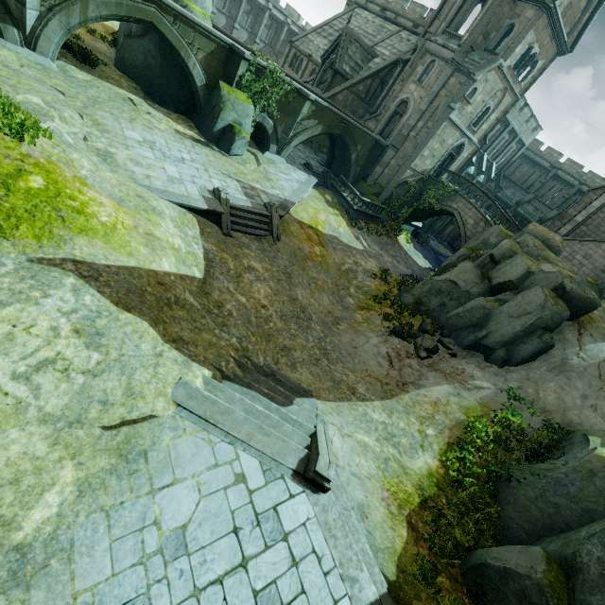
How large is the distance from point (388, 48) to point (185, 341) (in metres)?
37.7

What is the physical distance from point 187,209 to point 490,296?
630 inches

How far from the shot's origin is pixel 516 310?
13.6m

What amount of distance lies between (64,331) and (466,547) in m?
11.2

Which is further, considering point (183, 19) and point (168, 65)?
point (168, 65)

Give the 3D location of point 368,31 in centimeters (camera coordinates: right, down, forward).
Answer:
(732, -3016, 3369)

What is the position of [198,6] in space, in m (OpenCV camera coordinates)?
(-6.06, -17.34, 17.70)

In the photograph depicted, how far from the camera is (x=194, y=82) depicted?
17.8 metres

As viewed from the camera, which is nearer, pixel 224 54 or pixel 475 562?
pixel 475 562

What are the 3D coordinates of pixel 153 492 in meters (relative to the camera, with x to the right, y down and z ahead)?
(-2.72, 3.48, 5.52)

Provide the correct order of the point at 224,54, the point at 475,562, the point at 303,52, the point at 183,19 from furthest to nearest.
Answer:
the point at 303,52 → the point at 224,54 → the point at 183,19 → the point at 475,562

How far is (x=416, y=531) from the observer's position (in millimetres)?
8195

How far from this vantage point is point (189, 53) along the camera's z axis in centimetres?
1664

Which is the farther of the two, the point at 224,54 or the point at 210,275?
the point at 224,54

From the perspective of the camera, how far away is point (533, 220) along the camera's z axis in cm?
3753

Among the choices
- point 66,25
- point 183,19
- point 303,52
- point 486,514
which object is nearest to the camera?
point 486,514

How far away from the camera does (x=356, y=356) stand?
1353 cm

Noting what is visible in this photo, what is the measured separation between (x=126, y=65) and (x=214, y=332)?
19.7m

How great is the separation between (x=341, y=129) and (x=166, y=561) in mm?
27172

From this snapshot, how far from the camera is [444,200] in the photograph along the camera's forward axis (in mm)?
28625

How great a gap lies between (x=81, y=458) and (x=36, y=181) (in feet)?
22.9

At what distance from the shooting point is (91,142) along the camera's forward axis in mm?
12125

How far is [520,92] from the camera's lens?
27031 millimetres
